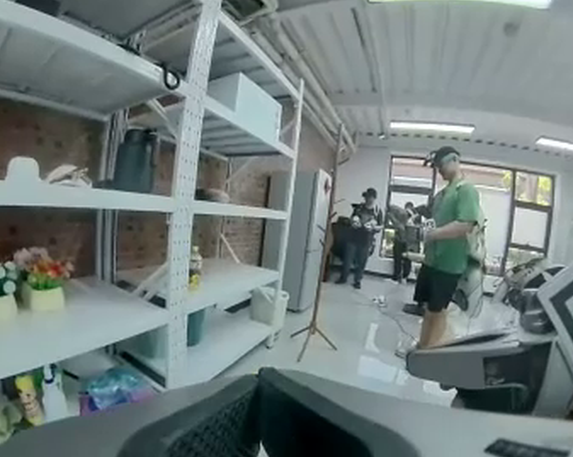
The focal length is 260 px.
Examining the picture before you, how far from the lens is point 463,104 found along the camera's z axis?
292.8 cm

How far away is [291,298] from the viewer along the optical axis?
260.1 cm

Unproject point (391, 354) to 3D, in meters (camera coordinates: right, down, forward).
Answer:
(0.908, 1.036, 1.973)

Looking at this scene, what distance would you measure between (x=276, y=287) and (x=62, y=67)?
1673 millimetres

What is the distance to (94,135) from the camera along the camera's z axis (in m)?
1.058

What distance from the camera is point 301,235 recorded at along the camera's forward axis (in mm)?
2570

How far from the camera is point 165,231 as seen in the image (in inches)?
62.81

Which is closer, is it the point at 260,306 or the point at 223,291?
the point at 223,291

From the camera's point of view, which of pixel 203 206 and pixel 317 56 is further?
pixel 317 56

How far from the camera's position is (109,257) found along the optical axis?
3.752 ft

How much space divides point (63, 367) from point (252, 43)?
1.837m

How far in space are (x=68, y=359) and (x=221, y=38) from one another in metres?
1.760

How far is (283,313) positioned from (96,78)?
1838 mm

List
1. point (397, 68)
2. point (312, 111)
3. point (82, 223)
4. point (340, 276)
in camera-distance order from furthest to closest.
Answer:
point (340, 276), point (312, 111), point (397, 68), point (82, 223)

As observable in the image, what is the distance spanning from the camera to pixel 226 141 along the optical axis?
1562mm

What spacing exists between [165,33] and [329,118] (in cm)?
289.7

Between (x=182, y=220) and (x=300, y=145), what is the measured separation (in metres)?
2.912

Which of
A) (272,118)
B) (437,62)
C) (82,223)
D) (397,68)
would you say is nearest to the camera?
(82,223)

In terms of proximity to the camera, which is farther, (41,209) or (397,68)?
(397,68)

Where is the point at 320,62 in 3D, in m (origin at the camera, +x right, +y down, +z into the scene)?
(0.429, -1.944, 2.782)

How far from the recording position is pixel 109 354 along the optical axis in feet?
3.657

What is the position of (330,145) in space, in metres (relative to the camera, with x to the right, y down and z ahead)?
(0.849, -1.582, 4.841)

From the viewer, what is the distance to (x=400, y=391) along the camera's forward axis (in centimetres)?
146.3
